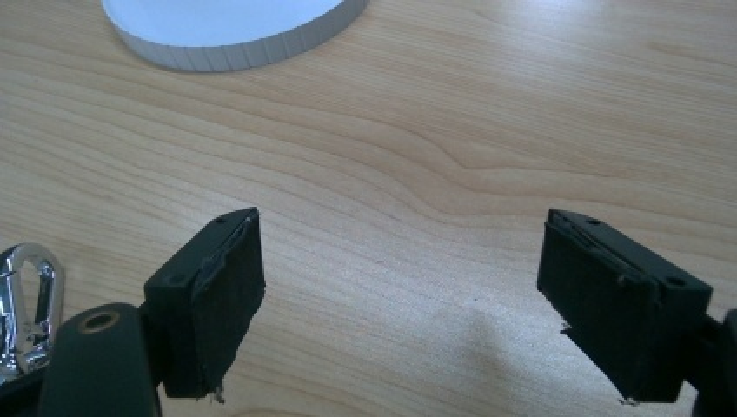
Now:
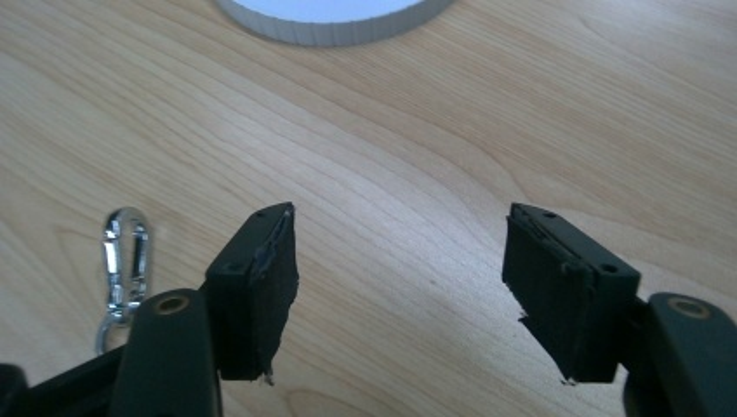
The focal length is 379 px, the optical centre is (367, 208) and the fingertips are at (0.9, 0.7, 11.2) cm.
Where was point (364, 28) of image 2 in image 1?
[275, 45]
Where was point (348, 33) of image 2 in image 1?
[261, 53]
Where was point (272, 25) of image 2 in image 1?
[185, 57]
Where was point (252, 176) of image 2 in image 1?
[176, 196]
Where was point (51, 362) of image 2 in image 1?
out of view
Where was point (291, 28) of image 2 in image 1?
[204, 57]
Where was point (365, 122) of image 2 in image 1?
[289, 126]
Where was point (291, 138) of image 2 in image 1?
[214, 153]
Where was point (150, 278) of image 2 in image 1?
[60, 322]
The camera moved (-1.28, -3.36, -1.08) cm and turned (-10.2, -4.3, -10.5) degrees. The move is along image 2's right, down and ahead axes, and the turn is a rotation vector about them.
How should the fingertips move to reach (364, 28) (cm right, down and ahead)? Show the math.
Match in image 1: (275, 45)
Lens distortion: small
Corrected for the turn = (275, 45) rotated by (10.2, 4.3, 10.5) degrees = (337, -53)
Shift in y = -53 - 28 = -81 px
Pixels from centre = -53 - 208 = -261 px
Depth = (focal length * move down - pixels from centre * move ahead) / shift = (379 * (-3.36) - (-261) * (-1.08)) / (-81) = (-1273.44 - 281.88) / (-81) = -1555.32 / (-81) = 19.2 cm
Right of the camera = (x - centre x) * depth / focal length = (364 - 367) * 19.2 / 379 = -0.2 cm
Down from the camera = (y - centre y) * depth / focal length = (28 - 208) * 19.2 / 379 = -9.1 cm
From the fingertips = (right, down, depth) - fingertips = (-0.2, -9.1, 19.2) - (0.9, 0.7, 11.2) = (-1.1, -9.8, 8.0) cm
If I closed now, would that point be between the fingertips? no
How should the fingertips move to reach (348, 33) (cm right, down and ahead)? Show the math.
Match in image 1: (261, 53)
Lens distortion: small
Corrected for the turn = (261, 53) rotated by (10.2, 4.3, 10.5) degrees = (321, -45)
Shift in y = -45 - 33 = -78 px
Pixels from centre = -45 - 208 = -253 px
Depth = (focal length * move down - pixels from centre * move ahead) / shift = (379 * (-3.36) - (-253) * (-1.08)) / (-78) = (-1273.44 - 273.24) / (-78) = -1546.68 / (-78) = 19.8 cm
Right of the camera = (x - centre x) * depth / focal length = (348 - 367) * 19.8 / 379 = -1.0 cm
Down from the camera = (y - centre y) * depth / focal length = (33 - 208) * 19.8 / 379 = -9.1 cm
From the fingertips = (right, down, depth) - fingertips = (-1.0, -9.1, 19.8) - (0.9, 0.7, 11.2) = (-1.9, -9.8, 8.6) cm
If I closed now, would that point be between the fingertips? no
